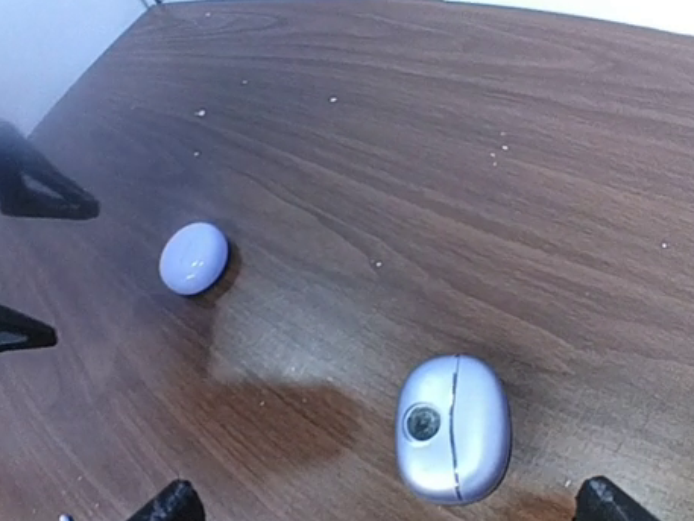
Query: Estimate the distance between the camera and pixel [432, 278].
Result: 10.3 inches.
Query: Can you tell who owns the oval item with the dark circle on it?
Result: No, I can't tell who owns it from the photo.
Query: what depth is pixel [410, 132] at
Result: 12.7 inches.
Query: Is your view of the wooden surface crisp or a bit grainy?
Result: A bit grainy and soft.
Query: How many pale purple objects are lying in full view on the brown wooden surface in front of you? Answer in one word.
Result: Two
Query: For this image, determine the depth of the round case at [193, 257].
Result: 12.2 inches.
